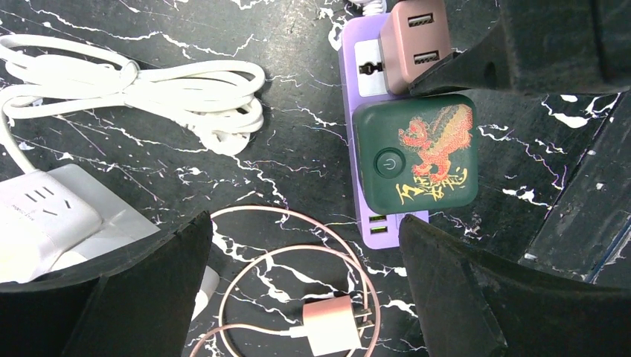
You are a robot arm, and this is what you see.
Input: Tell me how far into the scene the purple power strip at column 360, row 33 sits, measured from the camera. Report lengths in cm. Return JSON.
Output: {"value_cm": 19.7}
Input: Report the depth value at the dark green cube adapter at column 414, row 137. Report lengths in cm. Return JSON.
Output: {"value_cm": 15.3}
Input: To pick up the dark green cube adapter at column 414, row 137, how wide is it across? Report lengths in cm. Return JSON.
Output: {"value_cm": 5.7}
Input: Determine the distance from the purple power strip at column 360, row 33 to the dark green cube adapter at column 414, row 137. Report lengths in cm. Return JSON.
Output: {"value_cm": 8.5}
